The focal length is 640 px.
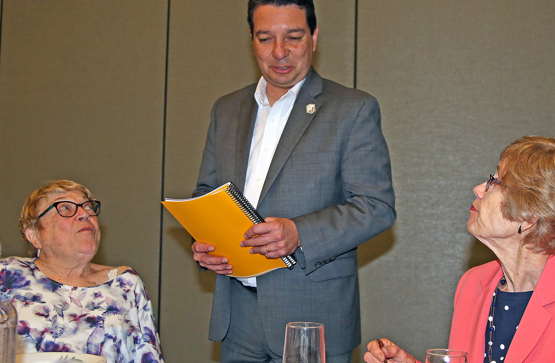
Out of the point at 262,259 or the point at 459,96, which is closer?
the point at 262,259

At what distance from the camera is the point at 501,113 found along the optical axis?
4.06m

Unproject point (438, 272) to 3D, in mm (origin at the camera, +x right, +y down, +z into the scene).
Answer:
(1044, 587, 4090)

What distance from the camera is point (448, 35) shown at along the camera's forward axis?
4.15 metres

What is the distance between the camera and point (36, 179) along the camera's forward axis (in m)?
4.70

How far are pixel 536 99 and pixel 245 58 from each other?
1.93 meters

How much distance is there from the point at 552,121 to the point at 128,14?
9.83 feet

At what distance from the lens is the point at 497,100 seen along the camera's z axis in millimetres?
4068

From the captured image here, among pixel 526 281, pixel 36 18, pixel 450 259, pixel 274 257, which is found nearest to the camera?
pixel 526 281

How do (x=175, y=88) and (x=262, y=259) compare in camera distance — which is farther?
(x=175, y=88)

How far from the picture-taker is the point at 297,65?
2448 millimetres

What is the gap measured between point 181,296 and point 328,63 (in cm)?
189

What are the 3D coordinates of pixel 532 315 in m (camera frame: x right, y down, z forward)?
(0.60, 0.31, 1.47)

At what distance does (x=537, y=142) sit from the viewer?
1.67 m

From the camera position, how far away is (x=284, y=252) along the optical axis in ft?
6.93

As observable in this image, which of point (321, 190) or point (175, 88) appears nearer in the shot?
point (321, 190)

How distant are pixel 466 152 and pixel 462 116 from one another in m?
0.24

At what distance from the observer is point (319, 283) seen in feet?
7.47

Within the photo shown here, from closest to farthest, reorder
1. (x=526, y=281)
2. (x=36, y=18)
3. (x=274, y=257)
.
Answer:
(x=526, y=281), (x=274, y=257), (x=36, y=18)

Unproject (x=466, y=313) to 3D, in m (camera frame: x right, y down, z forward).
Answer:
(0.53, 0.37, 1.78)

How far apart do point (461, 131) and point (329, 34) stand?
1.09 metres

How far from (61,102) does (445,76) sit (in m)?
2.72

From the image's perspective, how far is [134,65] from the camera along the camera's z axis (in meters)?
4.60
